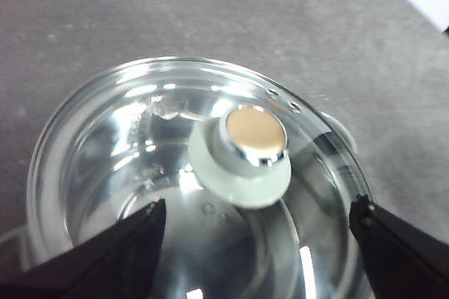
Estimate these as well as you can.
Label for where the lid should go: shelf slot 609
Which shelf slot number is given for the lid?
The lid should go in shelf slot 609.
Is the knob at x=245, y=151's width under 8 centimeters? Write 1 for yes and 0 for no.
1
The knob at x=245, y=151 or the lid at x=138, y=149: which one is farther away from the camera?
the lid
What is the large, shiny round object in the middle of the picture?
It is a clear lid with a shiny rim, sitting on a metal pot.
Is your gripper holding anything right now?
No, the dark fingers are open and don't appear to be gripping anything.
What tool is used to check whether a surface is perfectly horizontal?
A spirit level
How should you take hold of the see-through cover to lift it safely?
Grip it firmly by the knob on top and lift it straight up, keeping it level.
